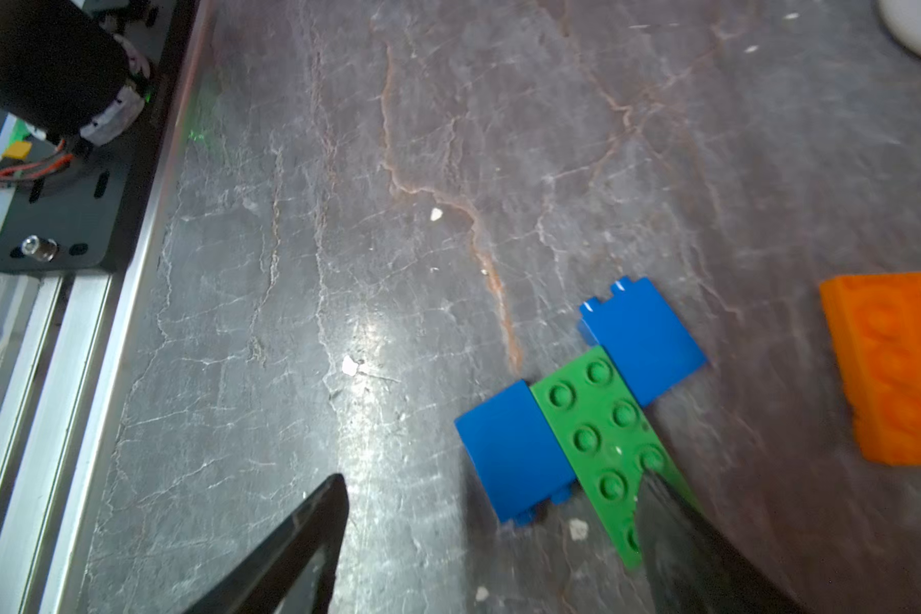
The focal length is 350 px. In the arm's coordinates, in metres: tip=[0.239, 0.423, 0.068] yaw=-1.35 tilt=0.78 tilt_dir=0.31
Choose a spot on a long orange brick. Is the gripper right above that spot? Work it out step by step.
Long orange brick: at (885, 369)
Where the gripper would land: (490, 474)
Error right in the image ≈ 0.148 m
Error up in the image ≈ 0.033 m
Image right, in the arm's axes = (cos(yaw), sin(yaw)) = (cos(-1.35), sin(-1.35)) = (0.219, -0.976)
Image up, in the arm's axes = (-sin(yaw), cos(yaw)) = (0.976, 0.219)
Move = error right * image right + error up * image up = 0.148 * (0.219, -0.976) + 0.033 * (0.976, 0.219) = (0.065, -0.137) m
New position = tip + move = (0.239, 0.423) + (0.065, -0.137) = (0.304, 0.286) m
Length of the move = sqrt(0.065^2 + (-0.137)^2) = 0.152 m
Lined up (within 0.02 m)? 0.152 >= 0.02, so no
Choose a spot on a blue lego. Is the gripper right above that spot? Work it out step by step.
Blue lego: at (516, 455)
Where the gripper would land: (490, 474)
Error right in the image ≈ 0.011 m
Error up in the image ≈ 0.006 m
Image right, in the arm's axes = (cos(yaw), sin(yaw)) = (cos(-1.35), sin(-1.35)) = (0.219, -0.976)
Image up, in the arm's axes = (-sin(yaw), cos(yaw)) = (0.976, 0.219)
Move = error right * image right + error up * image up = 0.011 * (0.219, -0.976) + 0.006 * (0.976, 0.219) = (0.008, -0.009) m
New position = tip + move = (0.239, 0.423) + (0.008, -0.009) = (0.247, 0.414) m
Length of the move = sqrt(0.008^2 + (-0.009)^2) = 0.012 m
Lined up (within 0.02 m)? 0.012 < 0.02, so yes
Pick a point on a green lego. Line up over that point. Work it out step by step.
Green lego: at (598, 423)
Where the gripper would land: (490, 474)
Error right in the image ≈ 0.041 m
Error up in the image ≈ 0.017 m
Image right, in the arm's axes = (cos(yaw), sin(yaw)) = (cos(-1.35), sin(-1.35)) = (0.219, -0.976)
Image up, in the arm's axes = (-sin(yaw), cos(yaw)) = (0.976, 0.219)
Move = error right * image right + error up * image up = 0.041 * (0.219, -0.976) + 0.017 * (0.976, 0.219) = (0.026, -0.036) m
New position = tip + move = (0.239, 0.423) + (0.026, -0.036) = (0.265, 0.387) m
Length of the move = sqrt(0.026^2 + (-0.036)^2) = 0.044 m
Lined up to begin with (within 0.02 m)? 0.044 >= 0.02, so no
